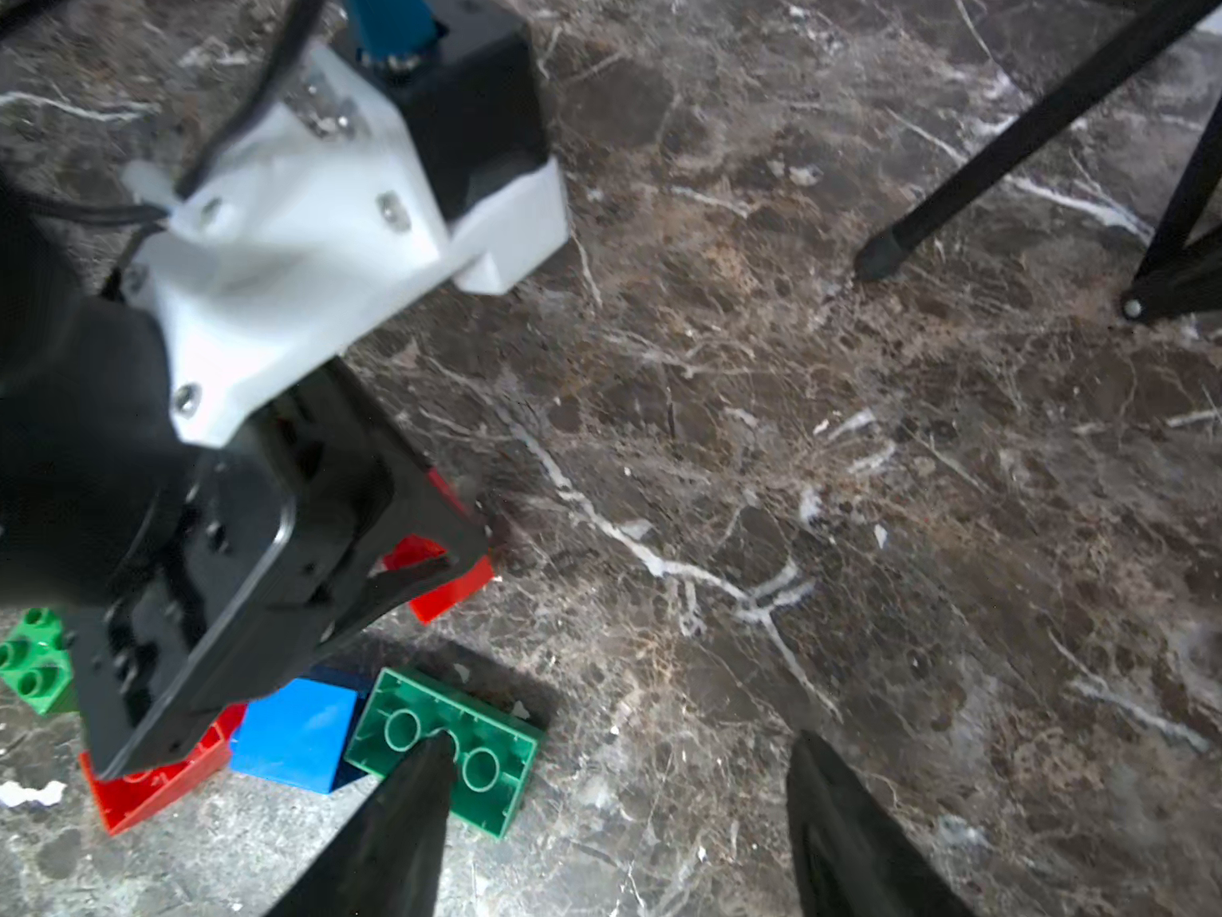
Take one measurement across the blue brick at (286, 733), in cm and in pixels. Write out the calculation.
True span ≈ 4.1 cm
Opposite edges: (235, 733), (349, 733)
Span in pixels = 349 - 235 = 114 px
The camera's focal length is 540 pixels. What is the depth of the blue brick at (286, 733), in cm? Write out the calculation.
Depth = focal length * true span / span in pixels = 540 * 4.1 / 114 = 19.4 cm
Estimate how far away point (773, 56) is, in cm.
30.7
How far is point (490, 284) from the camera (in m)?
0.125
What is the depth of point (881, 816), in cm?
7.4
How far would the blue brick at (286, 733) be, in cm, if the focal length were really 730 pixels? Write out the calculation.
Depth = focal length * true span / span in pixels = 730 * 4.1 / 114 = 26.3 cm
